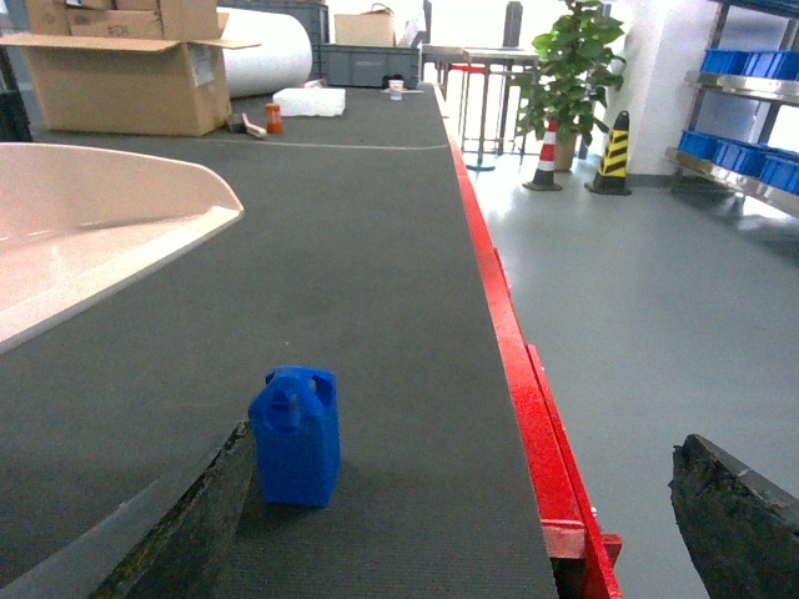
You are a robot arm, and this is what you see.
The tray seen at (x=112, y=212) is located 12.7 inches from the end effector's fingertips.
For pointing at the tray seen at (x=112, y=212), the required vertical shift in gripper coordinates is down.
